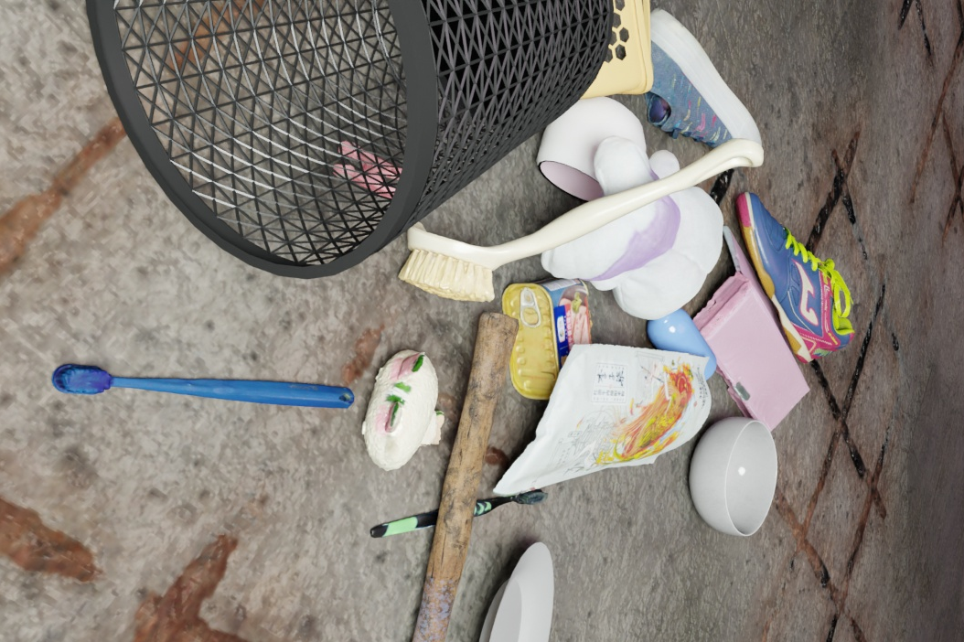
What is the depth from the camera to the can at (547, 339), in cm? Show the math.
Edge pixels: (546, 280), (546, 399)
Real span across the view ≈ 10.2 cm
Span in pixels = 399 - 280 = 119 px
Focal length ≈ 840 px
Distance = focal length × real span / span in pixels = 840 × 10.2 / 119 = 72.0 cm
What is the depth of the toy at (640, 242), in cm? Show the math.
Edge pixels: (594, 171), (722, 239)
Real span across the view ≈ 12.2 cm
Span in pixels = √((722 - 594)² + (239 - 171)²) = 145 px
Distance = focal length × real span / span in pixels = 840 × 12.2 / 145 = 70.7 cm
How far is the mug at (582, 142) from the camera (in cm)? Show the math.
Edge pixels: (627, 108), (552, 184)
Real span across the view ≈ 9.4 cm
Span in pixels = √((627 - 552)² + (184 - 108)²) = 107 px
Distance = focal length × real span / span in pixels = 840 × 9.4 / 107 = 73.8 cm
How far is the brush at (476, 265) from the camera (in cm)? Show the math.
Edge pixels: (406, 261), (762, 164)
Real span across the view ≈ 26.1 cm
Span in pixels = √((762 - 406)² + (261 - 164)²) = 369 px
Distance = focal length × real span / span in pixels = 840 × 26.1 / 369 = 59.4 cm
